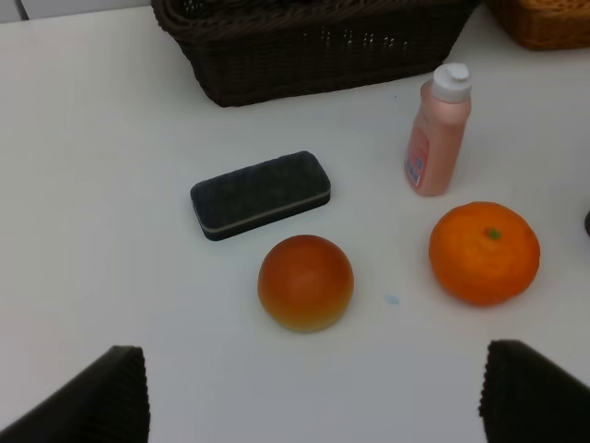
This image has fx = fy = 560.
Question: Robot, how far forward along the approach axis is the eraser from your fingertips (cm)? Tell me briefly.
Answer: About 29.3 cm.

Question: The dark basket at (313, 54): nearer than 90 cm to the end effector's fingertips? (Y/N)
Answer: Y.

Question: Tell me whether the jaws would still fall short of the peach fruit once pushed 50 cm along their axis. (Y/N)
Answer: N.

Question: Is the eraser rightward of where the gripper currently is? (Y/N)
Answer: N.

